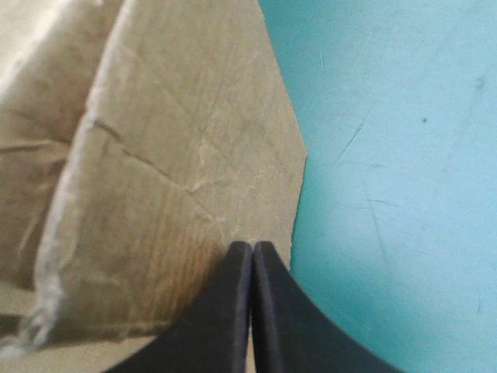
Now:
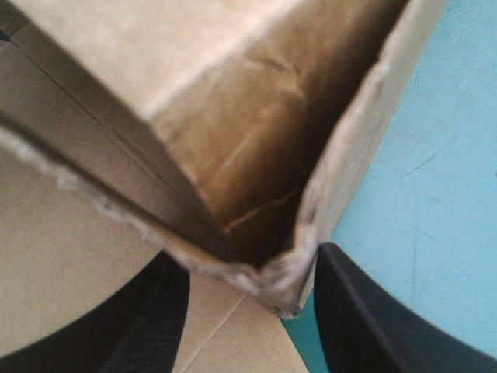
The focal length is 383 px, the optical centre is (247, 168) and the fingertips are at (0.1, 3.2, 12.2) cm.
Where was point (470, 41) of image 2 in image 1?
[356, 7]
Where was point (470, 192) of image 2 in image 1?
[405, 146]
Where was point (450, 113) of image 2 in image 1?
[361, 81]
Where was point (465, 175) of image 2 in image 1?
[395, 132]
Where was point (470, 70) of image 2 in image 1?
[366, 33]
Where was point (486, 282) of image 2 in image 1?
[449, 226]
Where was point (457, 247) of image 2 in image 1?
[411, 203]
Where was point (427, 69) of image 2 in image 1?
[327, 48]
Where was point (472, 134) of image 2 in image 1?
[388, 92]
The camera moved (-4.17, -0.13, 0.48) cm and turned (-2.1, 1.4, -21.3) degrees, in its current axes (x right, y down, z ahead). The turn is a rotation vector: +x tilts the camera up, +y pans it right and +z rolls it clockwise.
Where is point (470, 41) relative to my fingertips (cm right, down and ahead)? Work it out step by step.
Same point in image 1: (356, 7)
Lens distortion: small
With the camera's turn undone = (356, 7) rotated by (2.1, -1.4, 21.3) degrees = (401, 42)
Shift in x = 401 - 470 = -69 px
Pixels from centre = 401 - 247 = 154 px
Depth = (focal length * move right - pixels from centre * move ahead) / shift = (383 * (-4.17) - 154 * 0.48) / (-69) = (-1597.11 - 73.92) / (-69) = -1671.03 / (-69) = 24.2 cm
Right of the camera: about 13.9 cm
Down from the camera: about -7.9 cm
From the fingertips = (right, down, depth) - fingertips = (13.9, -7.9, 24.2) - (0.1, 3.2, 12.2) = (13.8, -11.1, 12.0) cm
Between the fingers? no
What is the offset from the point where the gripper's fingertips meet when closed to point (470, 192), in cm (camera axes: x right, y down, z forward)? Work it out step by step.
Same point in image 1: (405, 146)
Lens distortion: small
With the camera's turn undone = (405, 146) rotated by (2.1, -1.4, 21.3) degrees = (394, 189)
Shift in x = 394 - 470 = -76 px
Pixels from centre = 394 - 247 = 147 px
Depth = (focal length * move right - pixels from centre * move ahead) / shift = (383 * (-4.17) - 147 * 0.48) / (-76) = (-1597.11 - 70.56) / (-76) = -1667.67 / (-76) = 21.9 cm
Right of the camera: about 12.5 cm
Down from the camera: about 1.4 cm
From the fingertips = (right, down, depth) - fingertips = (12.5, 1.4, 21.9) - (0.1, 3.2, 12.2) = (12.4, -1.8, 9.7) cm
Between the fingers? no
